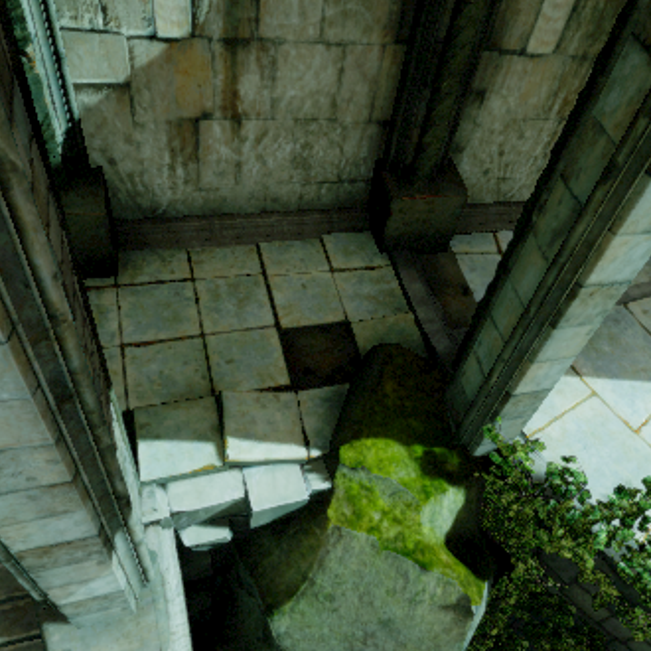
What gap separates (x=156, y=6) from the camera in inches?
233

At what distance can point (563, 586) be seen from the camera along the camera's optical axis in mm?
6729

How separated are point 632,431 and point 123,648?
226 inches

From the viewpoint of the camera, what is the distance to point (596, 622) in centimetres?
663

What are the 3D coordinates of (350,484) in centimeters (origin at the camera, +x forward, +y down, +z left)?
(621, 158, -28)

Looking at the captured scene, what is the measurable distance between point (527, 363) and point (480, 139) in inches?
149

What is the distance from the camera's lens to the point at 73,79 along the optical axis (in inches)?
248

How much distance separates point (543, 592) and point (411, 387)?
2885mm

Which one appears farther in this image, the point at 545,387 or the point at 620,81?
the point at 545,387

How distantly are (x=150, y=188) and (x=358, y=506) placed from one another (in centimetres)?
418

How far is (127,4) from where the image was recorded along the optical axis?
5861 millimetres

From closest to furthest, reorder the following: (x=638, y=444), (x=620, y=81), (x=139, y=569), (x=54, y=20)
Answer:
1. (x=620, y=81)
2. (x=139, y=569)
3. (x=54, y=20)
4. (x=638, y=444)

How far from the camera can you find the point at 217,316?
7.25 m

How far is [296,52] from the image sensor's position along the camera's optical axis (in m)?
6.49

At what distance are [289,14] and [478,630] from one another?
681cm

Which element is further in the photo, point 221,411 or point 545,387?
point 221,411

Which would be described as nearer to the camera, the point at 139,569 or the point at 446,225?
the point at 139,569

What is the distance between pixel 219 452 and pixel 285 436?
2.08 feet

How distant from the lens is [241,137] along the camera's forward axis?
7.15 metres

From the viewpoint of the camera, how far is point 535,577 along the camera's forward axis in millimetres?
6890

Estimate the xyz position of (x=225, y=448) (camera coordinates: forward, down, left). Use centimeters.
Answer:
(616, 118, 90)

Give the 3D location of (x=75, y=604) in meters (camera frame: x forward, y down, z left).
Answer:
(5.17, 2.18, 1.89)

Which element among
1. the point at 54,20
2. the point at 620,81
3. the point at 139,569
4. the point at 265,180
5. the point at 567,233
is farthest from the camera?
the point at 265,180
